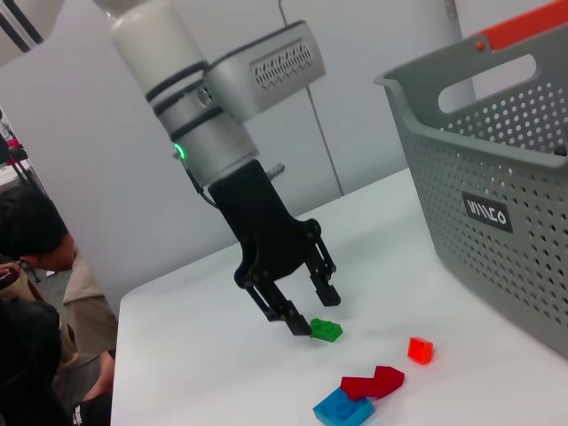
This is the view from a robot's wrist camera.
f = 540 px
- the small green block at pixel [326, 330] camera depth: 0.501 m
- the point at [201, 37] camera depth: 0.746 m
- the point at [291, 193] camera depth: 0.844 m
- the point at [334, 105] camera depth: 0.826 m
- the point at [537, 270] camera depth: 0.359 m
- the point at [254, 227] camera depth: 0.438 m
